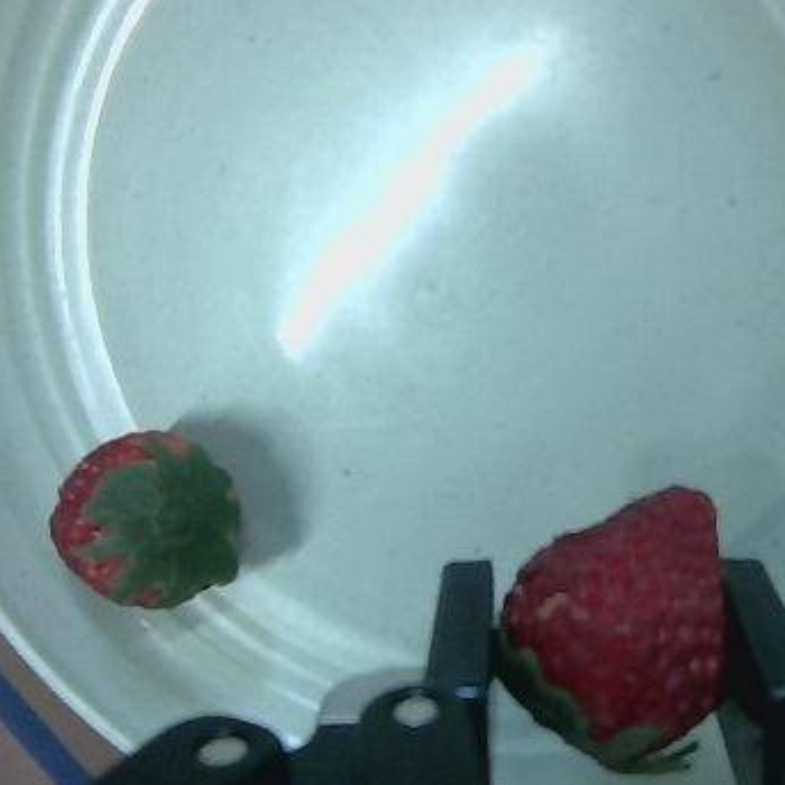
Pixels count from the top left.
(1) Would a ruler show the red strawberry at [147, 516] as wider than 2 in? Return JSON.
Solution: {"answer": false}
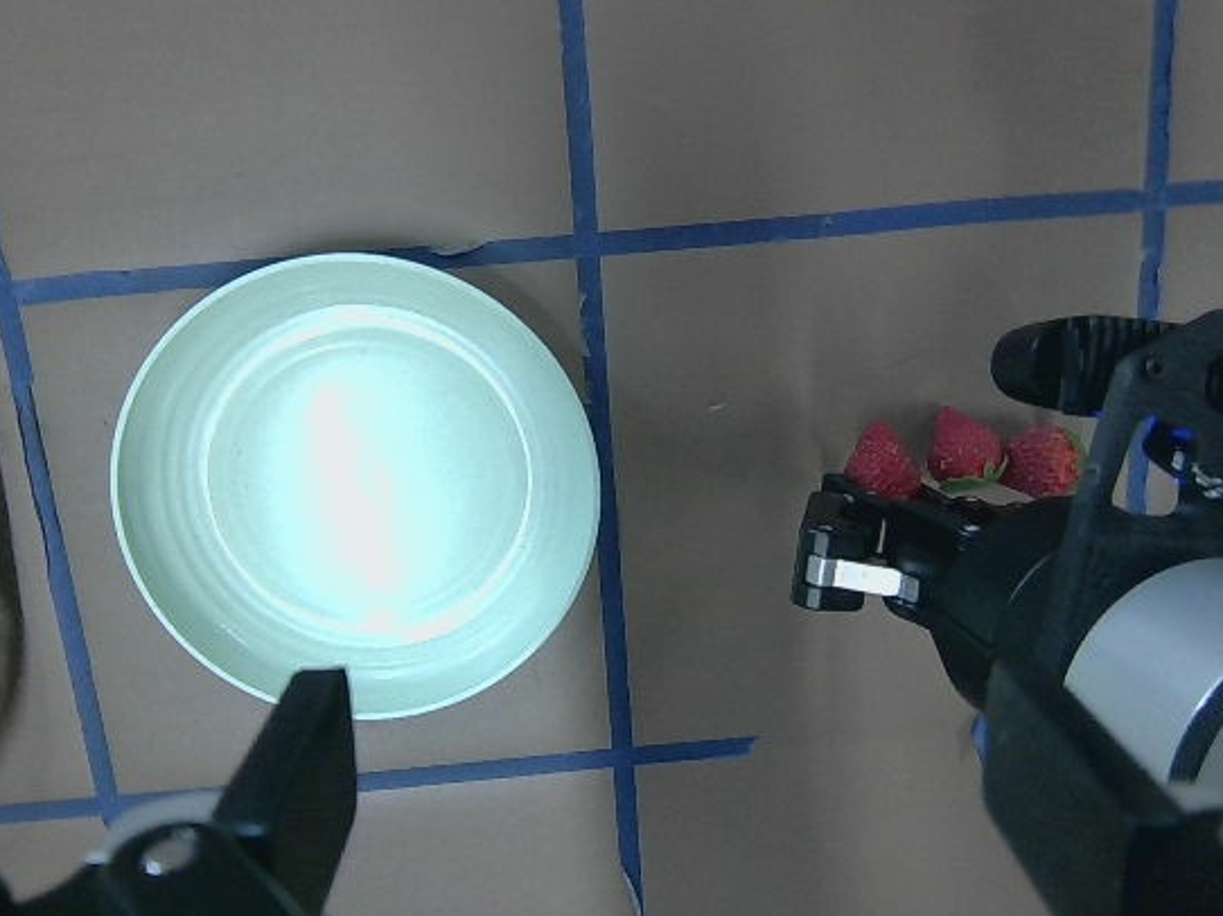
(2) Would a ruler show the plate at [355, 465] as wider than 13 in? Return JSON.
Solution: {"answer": false}
